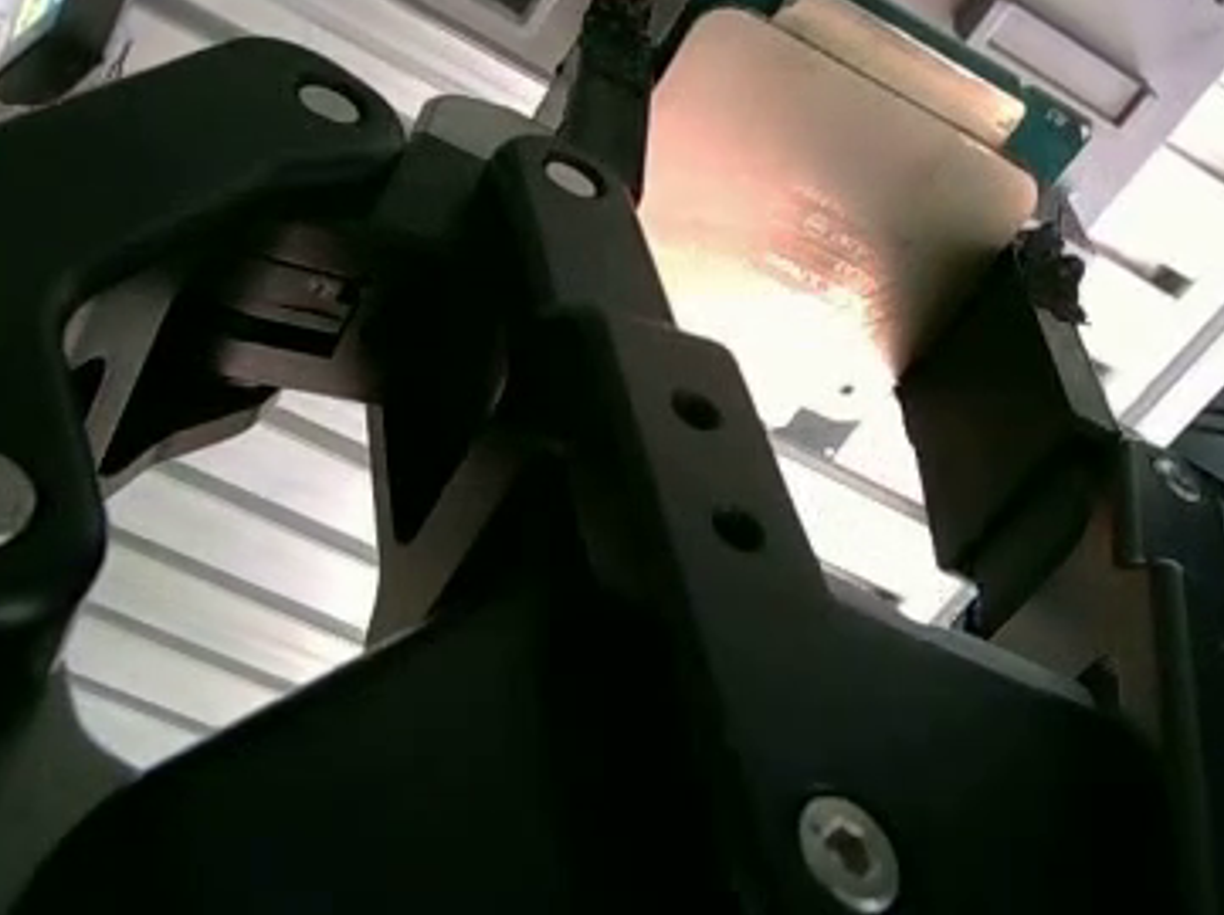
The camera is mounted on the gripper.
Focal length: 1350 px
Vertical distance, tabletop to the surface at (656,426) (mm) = 304
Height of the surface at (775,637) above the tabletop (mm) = 318
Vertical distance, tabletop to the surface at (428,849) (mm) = 330
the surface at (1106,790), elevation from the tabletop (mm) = 316
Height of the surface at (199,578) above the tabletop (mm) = 0
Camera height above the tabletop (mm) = 369
